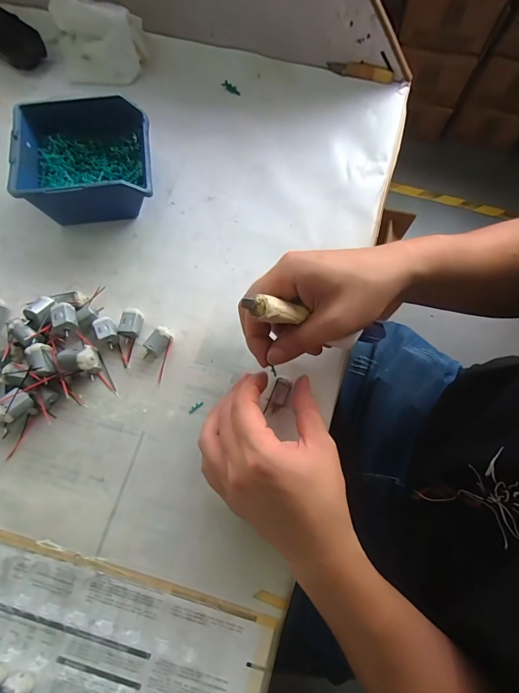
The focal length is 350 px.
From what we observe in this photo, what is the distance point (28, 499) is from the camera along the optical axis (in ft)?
0.994

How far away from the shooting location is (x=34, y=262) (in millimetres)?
382

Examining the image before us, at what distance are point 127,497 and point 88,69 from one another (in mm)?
509

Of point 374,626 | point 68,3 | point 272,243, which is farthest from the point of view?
point 68,3

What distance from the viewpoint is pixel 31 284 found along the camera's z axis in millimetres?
372

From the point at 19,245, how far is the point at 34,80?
0.772ft

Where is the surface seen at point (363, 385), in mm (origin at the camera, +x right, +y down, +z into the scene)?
(147, 55, 482)

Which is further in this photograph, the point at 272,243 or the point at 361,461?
the point at 361,461

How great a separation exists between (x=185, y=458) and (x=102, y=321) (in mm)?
152

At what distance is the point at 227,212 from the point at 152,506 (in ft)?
1.002

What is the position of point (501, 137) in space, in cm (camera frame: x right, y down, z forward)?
(93.1, -79.6, 134.6)

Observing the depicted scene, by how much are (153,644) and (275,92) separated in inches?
22.90

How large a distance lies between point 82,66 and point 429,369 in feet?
1.918

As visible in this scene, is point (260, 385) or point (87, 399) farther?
point (87, 399)

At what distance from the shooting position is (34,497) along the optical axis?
11.96 inches

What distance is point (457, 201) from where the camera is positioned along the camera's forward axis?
133.0 cm

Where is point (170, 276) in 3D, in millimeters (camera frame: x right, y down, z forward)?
(-90, -71, 371)

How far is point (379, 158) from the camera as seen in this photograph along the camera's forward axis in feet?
1.346

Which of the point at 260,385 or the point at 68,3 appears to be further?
the point at 68,3

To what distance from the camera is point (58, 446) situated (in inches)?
12.57

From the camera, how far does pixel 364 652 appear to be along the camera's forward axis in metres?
0.234

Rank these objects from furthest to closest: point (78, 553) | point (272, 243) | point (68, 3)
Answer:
point (68, 3), point (272, 243), point (78, 553)

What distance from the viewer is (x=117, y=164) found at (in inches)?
15.25
